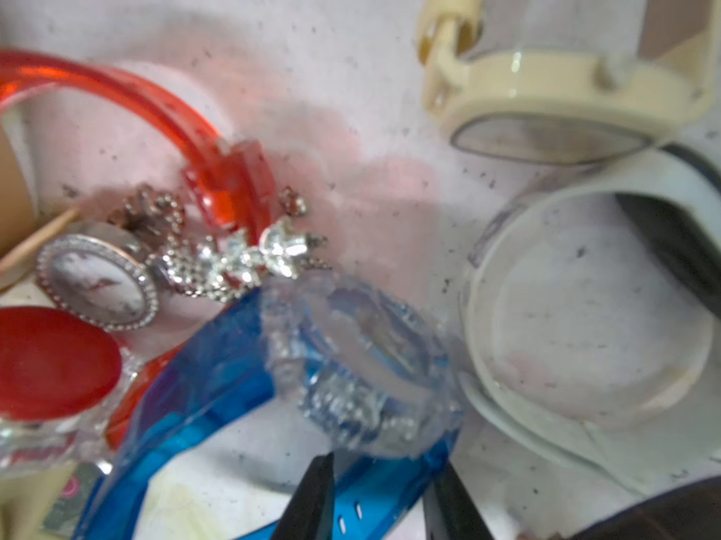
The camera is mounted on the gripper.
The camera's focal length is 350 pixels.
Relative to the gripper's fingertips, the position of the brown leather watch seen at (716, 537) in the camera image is lower.
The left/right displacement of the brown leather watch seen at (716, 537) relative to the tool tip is 0.072 metres right.
